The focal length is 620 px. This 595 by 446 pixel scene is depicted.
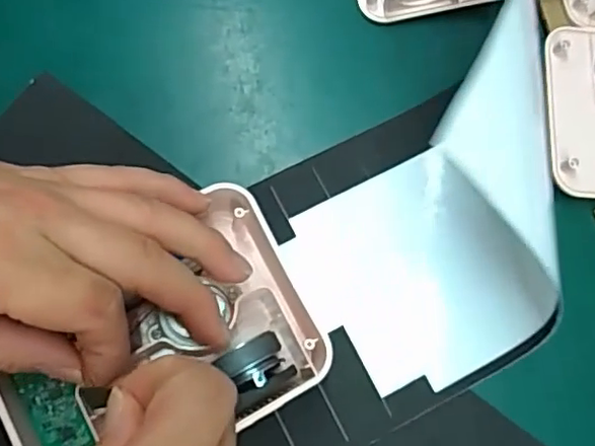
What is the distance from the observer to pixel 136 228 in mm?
241

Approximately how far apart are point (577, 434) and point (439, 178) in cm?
14.3

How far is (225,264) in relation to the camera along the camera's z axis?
259mm

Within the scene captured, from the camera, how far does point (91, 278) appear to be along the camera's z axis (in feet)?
0.73

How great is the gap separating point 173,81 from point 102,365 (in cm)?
16.5

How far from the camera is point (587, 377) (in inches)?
12.11

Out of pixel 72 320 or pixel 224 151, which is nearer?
pixel 72 320

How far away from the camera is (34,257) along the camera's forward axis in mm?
209

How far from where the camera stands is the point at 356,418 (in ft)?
0.99

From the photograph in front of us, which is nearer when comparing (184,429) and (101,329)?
(184,429)

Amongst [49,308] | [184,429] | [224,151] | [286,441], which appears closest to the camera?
[184,429]

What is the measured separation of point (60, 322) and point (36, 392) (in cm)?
7.6

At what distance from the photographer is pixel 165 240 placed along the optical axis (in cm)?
24.6

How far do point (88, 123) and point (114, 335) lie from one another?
0.14 meters

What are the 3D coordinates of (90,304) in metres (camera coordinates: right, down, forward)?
(-0.071, 0.028, 0.217)

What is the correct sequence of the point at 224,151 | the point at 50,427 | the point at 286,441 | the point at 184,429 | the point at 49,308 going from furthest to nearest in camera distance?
the point at 224,151 → the point at 286,441 → the point at 50,427 → the point at 49,308 → the point at 184,429

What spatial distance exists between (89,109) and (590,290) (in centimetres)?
27.9

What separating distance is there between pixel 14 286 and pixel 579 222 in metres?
0.27

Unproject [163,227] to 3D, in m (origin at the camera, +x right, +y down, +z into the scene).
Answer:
(-0.052, 0.002, 0.245)

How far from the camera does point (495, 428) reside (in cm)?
30.2

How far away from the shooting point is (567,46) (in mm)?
327

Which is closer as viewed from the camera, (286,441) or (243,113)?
(286,441)

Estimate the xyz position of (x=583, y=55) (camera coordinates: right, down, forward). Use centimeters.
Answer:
(15.8, -9.3, 33.2)
